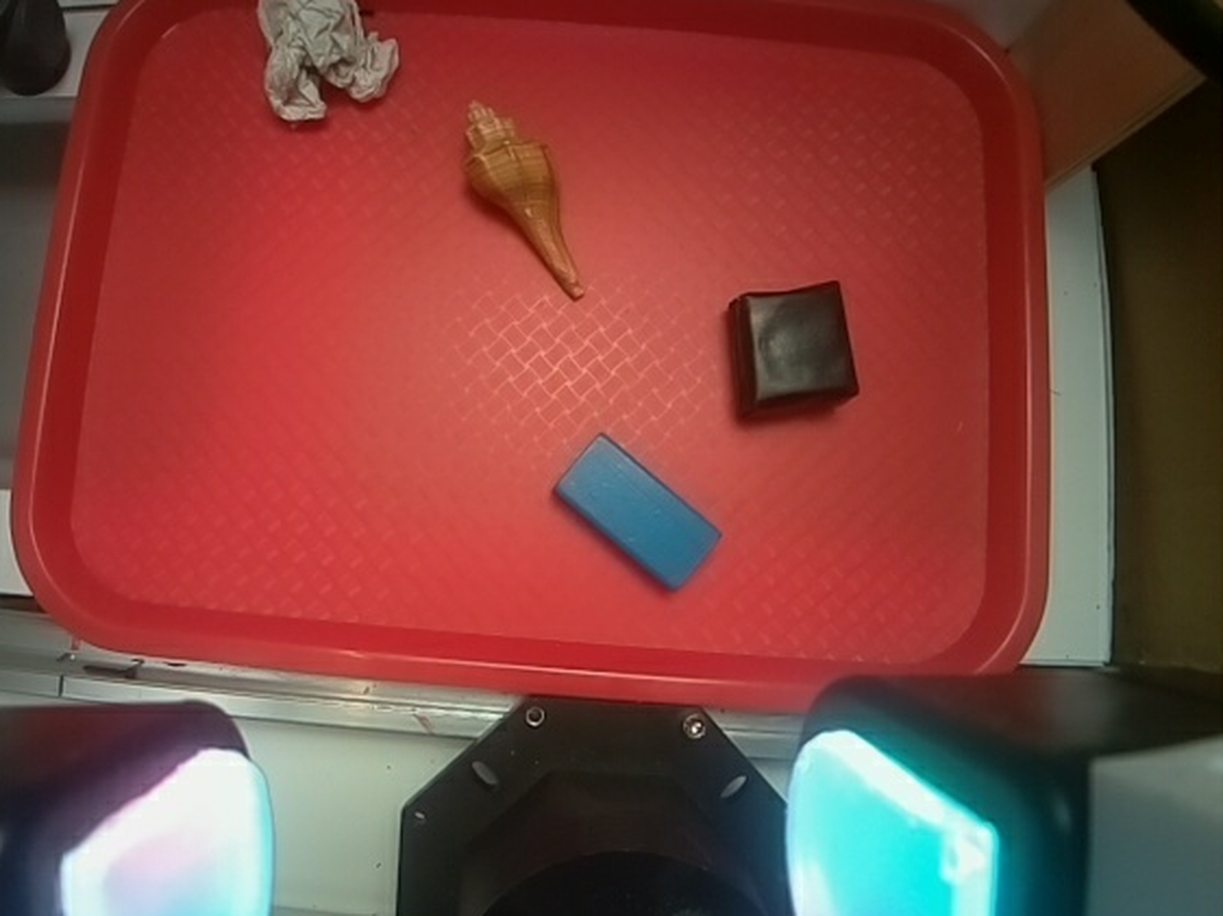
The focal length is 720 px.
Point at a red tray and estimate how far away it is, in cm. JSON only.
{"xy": [499, 577], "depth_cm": 29.2}
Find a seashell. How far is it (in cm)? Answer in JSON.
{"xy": [523, 190], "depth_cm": 28.8}
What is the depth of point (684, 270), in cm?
30.2
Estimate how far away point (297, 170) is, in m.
0.307
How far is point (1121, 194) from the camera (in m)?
0.294
